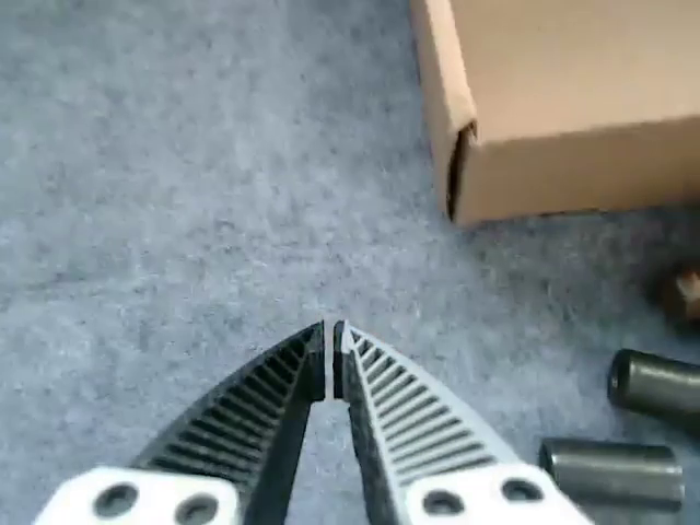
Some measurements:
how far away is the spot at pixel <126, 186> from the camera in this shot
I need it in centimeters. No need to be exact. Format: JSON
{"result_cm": 21}
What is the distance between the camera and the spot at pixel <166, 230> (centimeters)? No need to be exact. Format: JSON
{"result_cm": 20}
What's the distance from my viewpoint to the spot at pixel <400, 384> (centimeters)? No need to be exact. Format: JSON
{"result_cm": 10}
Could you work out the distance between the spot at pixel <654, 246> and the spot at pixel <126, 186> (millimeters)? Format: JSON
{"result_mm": 203}
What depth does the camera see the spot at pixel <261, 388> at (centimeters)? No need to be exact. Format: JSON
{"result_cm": 10}
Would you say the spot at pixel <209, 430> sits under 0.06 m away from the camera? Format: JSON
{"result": false}
